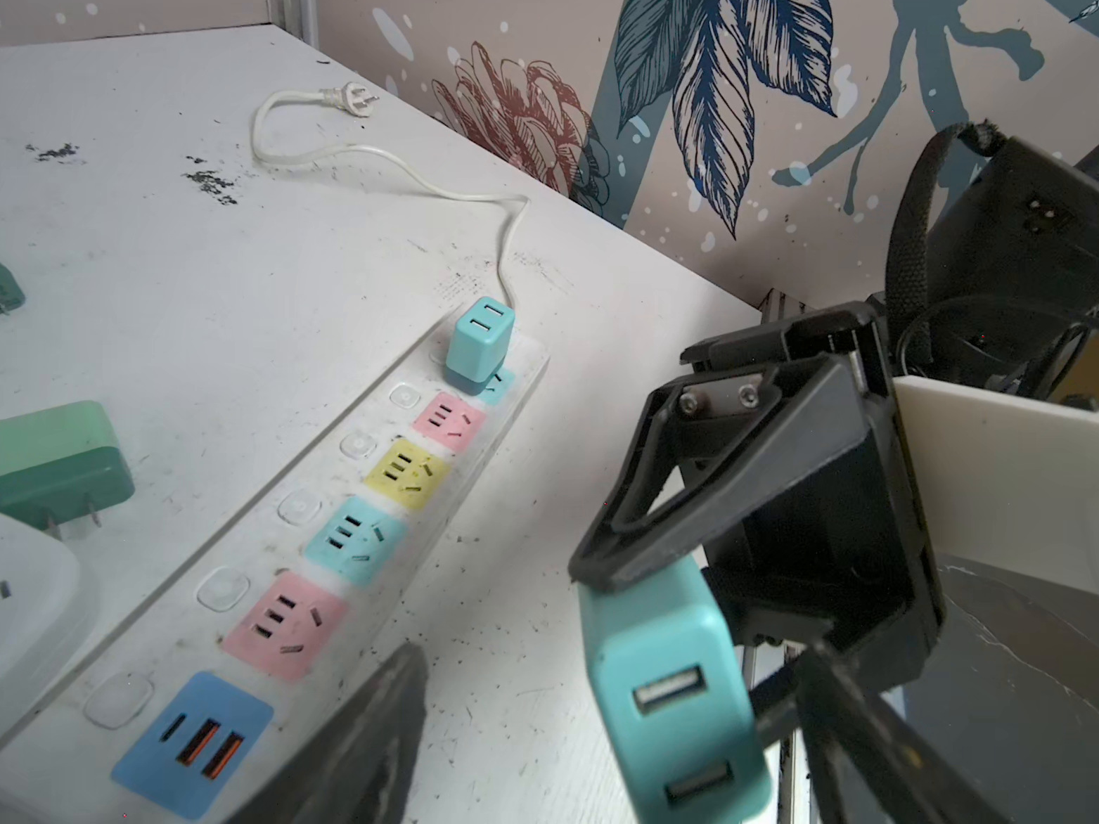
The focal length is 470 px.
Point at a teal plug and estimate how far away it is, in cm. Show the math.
Location: (668, 682)
Endpoints: (602, 720), (741, 678)
Size in pixels = √((741 − 602)² + (720 − 678)²) = 145 px
True size ≈ 2.5 cm
Depth = focal length × true size ÷ size in pixels = 470 × 2.5 ÷ 145 = 8.1 cm
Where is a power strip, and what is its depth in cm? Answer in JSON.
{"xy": [165, 642], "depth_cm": 18.5}
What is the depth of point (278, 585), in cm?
21.1
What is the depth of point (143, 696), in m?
0.174
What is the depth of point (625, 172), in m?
0.614
